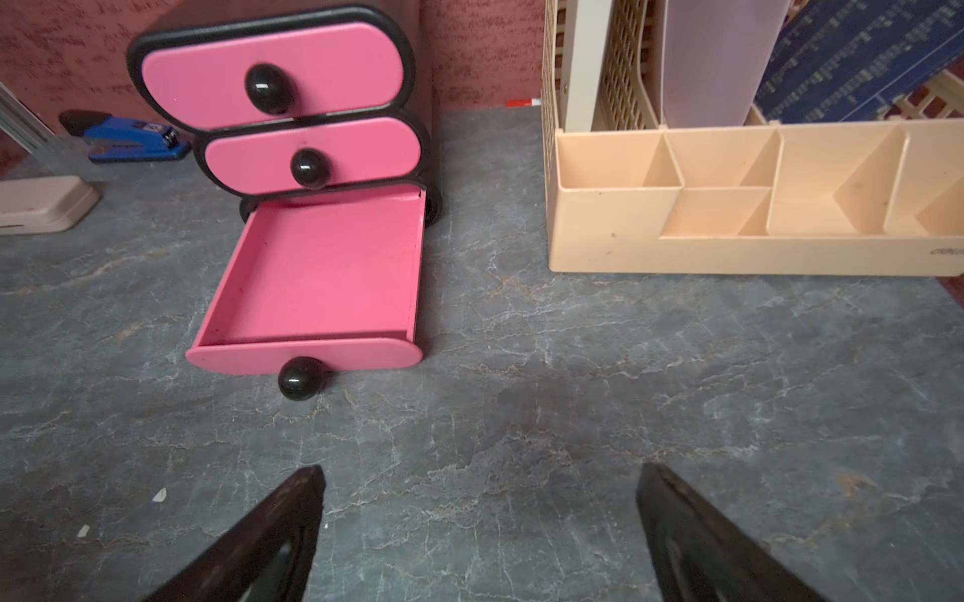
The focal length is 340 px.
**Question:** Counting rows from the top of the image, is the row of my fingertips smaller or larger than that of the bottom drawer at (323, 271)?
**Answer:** Larger.

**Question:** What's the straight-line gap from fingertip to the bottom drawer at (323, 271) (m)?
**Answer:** 0.285 meters.

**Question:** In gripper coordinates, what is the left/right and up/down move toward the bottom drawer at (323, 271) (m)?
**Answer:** Left 0.150 meters and down 0.041 meters.

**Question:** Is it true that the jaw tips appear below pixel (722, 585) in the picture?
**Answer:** No.

